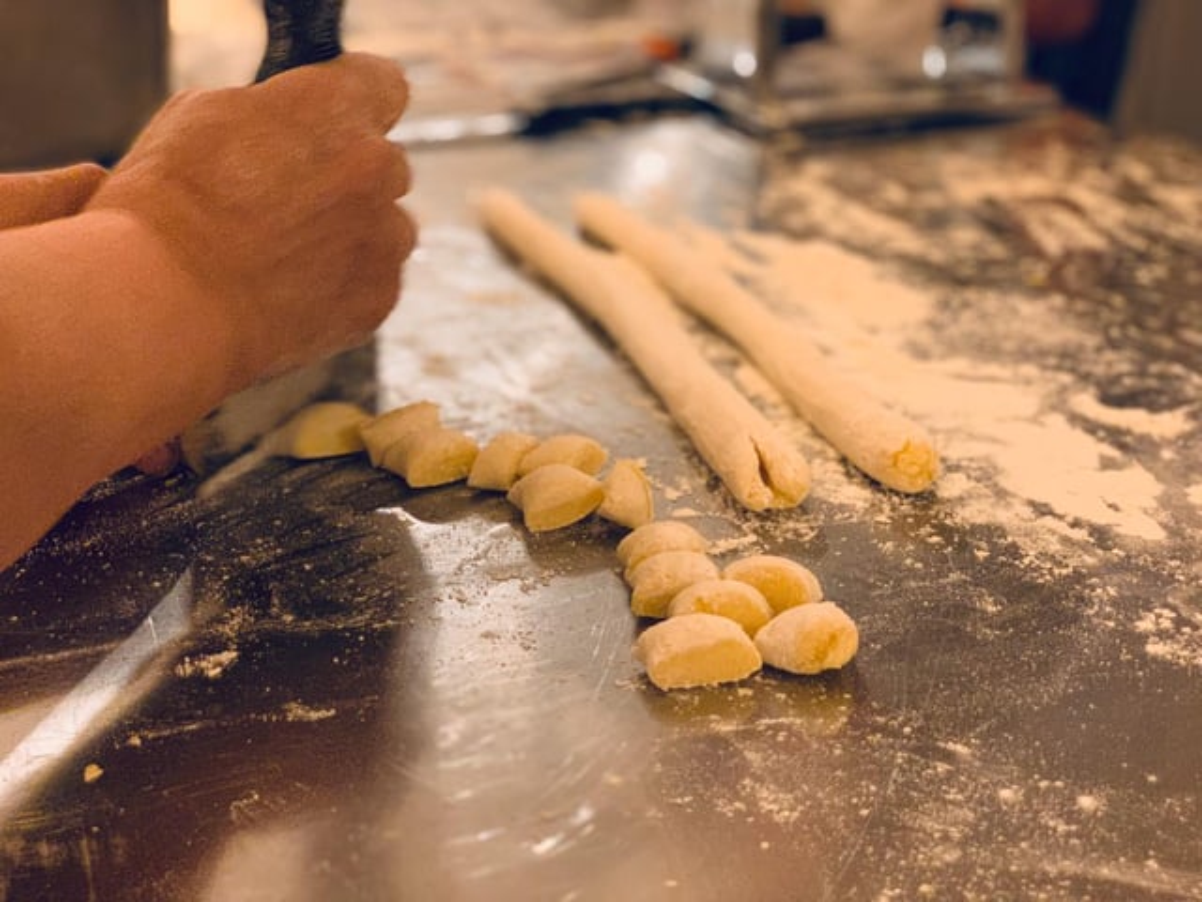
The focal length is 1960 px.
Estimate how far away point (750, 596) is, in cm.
44.9
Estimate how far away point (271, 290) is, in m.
0.470
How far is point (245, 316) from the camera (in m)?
0.464
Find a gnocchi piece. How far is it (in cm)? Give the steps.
Pixel: (695, 653)
Endpoints: (635, 653), (757, 653)
Apparent size = 757 − 635 = 122 px
Real size ≈ 2.7 cm
Depth = focal length × real size ÷ apparent size = 1960 × 2.7 ÷ 122 = 43.4 cm
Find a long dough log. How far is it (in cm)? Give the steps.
Pixel: (774, 348)
Endpoints: (583, 194), (932, 480)
Apparent size = √((932 − 583)² + (480 − 194)²) = 451 px
Real size ≈ 13.2 cm
Depth = focal length × real size ÷ apparent size = 1960 × 13.2 ÷ 451 = 57.4 cm
